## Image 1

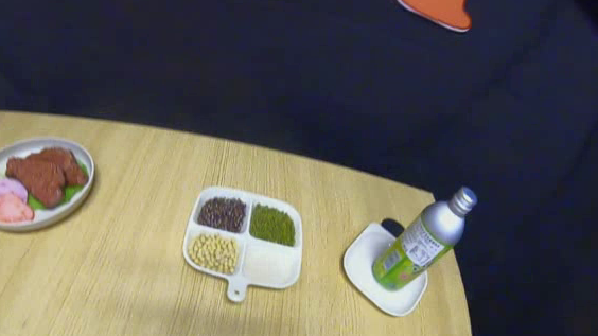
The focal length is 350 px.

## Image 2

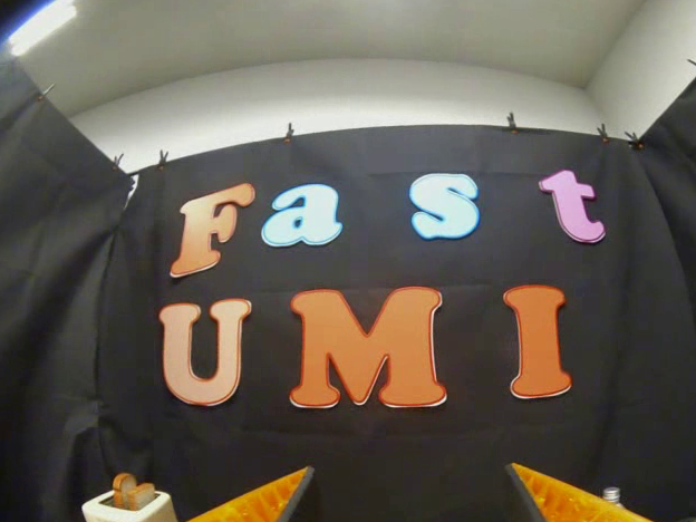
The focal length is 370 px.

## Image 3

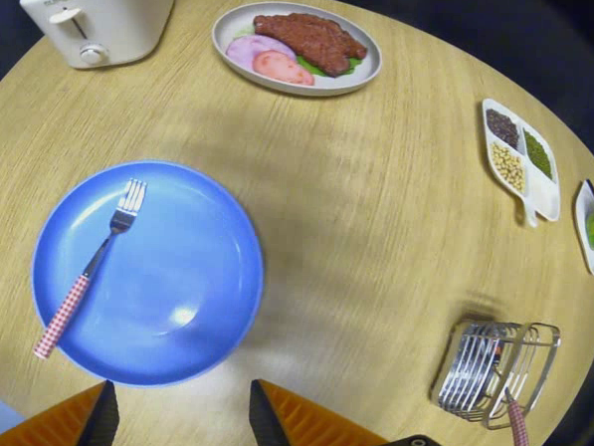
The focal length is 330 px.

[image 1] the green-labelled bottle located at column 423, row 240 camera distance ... 39 cm
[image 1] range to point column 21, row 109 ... 65 cm
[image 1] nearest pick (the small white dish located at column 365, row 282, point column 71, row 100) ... The small white dish located at column 365, row 282
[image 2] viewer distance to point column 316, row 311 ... 84 cm
